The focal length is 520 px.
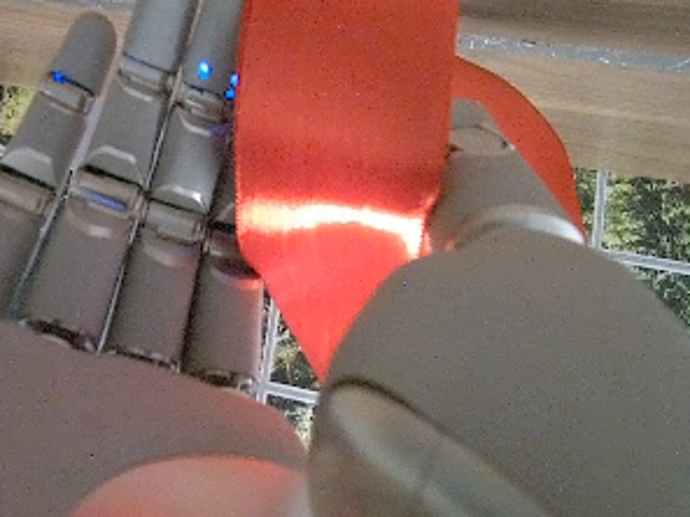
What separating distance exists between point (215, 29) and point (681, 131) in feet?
1.58

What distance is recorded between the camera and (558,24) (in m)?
0.33

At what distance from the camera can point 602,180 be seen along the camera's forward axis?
2.141 feet

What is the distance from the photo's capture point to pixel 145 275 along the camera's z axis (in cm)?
10.1

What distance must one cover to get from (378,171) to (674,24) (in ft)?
0.99

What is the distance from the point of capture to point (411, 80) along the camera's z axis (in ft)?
0.32

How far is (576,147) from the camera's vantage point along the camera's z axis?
57.2 centimetres

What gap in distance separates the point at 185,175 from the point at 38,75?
20.82 inches

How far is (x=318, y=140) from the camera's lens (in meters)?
0.10

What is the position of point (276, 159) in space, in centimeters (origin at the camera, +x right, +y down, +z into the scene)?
(-1.4, -1.8, 10.1)

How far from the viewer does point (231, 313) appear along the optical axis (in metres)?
0.11

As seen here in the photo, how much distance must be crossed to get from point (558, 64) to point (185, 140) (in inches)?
13.36

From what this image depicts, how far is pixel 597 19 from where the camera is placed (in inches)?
12.85

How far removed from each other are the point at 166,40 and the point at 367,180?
0.06 metres

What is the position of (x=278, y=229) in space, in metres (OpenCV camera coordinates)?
(-0.014, -0.006, 0.106)

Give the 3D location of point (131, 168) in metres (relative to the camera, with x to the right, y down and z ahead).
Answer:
(-0.046, -0.018, 0.105)

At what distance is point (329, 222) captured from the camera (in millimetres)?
104

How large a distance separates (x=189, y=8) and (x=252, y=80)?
0.04 m
